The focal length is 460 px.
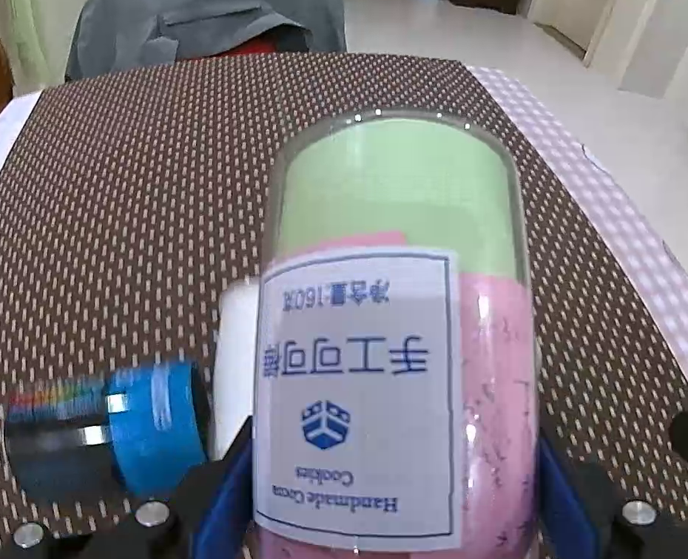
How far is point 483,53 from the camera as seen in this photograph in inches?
99.75

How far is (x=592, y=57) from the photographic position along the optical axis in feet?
8.891

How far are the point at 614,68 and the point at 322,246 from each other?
11.270ft

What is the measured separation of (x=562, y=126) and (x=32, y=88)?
2.338 meters

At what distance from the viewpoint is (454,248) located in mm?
79

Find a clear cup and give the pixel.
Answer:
[396,403]

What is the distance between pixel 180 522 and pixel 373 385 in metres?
0.044

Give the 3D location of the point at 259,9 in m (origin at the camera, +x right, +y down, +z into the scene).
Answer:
(-0.161, -0.479, 0.698)

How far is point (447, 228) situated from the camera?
80 millimetres

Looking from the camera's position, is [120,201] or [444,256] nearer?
[444,256]

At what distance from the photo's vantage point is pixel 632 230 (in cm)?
40.0

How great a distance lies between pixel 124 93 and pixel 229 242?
0.310m

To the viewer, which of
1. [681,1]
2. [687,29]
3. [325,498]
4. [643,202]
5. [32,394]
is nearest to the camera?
[325,498]

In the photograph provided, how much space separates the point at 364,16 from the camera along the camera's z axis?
2.751 m

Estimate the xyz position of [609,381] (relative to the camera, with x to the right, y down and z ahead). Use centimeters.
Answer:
(19.1, 7.3, 28.3)

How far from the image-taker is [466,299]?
75 millimetres

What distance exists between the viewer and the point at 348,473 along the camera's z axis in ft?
0.216

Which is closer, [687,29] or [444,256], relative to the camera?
[444,256]
